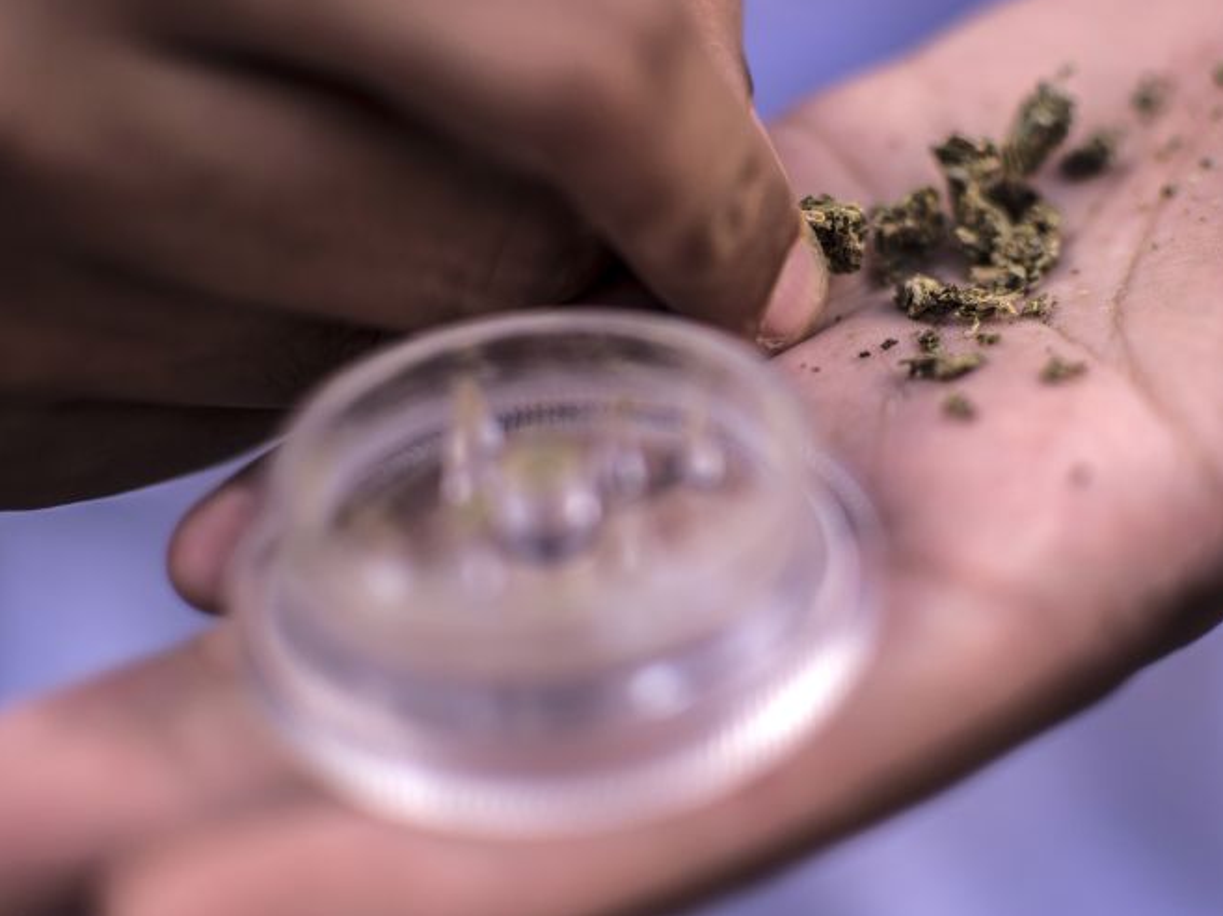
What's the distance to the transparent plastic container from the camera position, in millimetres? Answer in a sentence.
I'd say 191 millimeters.
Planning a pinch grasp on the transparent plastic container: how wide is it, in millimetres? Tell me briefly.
Best guess: 60 millimeters.
